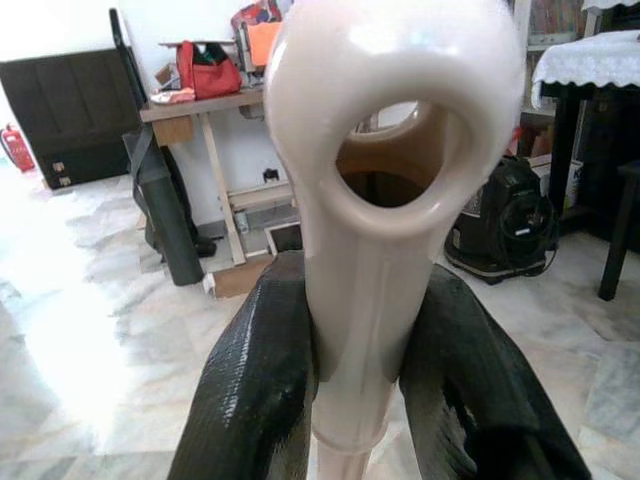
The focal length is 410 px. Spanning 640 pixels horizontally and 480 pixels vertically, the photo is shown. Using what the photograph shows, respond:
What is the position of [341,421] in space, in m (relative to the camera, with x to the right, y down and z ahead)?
(0.004, 0.044, 0.098)

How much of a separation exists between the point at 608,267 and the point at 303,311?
4.757 feet

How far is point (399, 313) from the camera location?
6.8 centimetres

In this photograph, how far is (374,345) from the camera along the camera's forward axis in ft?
0.236

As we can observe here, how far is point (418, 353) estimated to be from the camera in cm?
7.4

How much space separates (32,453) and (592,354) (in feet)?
4.875

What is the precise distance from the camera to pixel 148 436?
103.0 cm

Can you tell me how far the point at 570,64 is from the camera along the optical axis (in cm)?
123.8

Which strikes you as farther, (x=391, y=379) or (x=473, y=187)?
(x=391, y=379)

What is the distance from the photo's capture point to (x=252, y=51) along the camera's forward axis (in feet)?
4.754

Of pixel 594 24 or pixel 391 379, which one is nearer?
pixel 391 379

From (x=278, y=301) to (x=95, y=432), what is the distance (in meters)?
1.258

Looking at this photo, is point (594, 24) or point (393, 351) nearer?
point (393, 351)

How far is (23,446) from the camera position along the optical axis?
1050 millimetres

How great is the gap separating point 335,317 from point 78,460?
48.56 inches

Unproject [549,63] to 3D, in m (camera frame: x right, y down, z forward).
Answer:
(0.721, -0.562, 1.297)

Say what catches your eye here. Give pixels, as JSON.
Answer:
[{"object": "cream plastic brush handle", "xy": [375, 201]}]

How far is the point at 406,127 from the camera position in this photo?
0.062m
